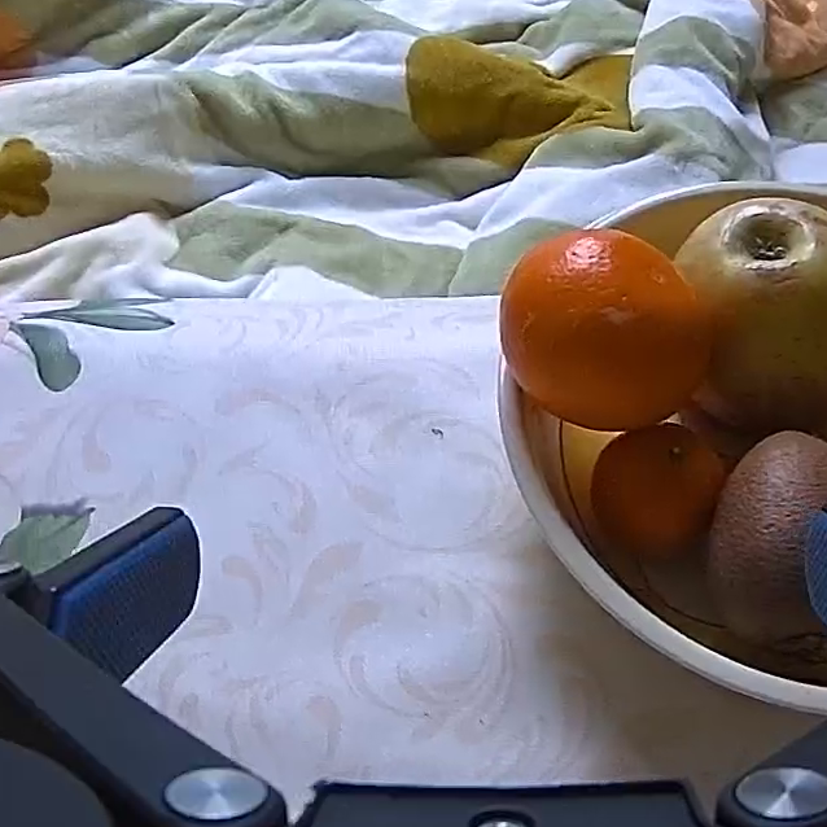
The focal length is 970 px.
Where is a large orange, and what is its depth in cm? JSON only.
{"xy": [605, 328], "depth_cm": 24.0}
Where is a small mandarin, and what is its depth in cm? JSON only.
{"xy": [657, 488], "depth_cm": 24.8}
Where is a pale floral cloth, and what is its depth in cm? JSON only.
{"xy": [307, 429], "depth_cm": 29.7}
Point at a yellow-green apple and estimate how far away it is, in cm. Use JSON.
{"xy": [780, 313], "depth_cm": 26.3}
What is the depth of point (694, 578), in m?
0.242
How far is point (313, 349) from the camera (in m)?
0.322
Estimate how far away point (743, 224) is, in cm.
28.0
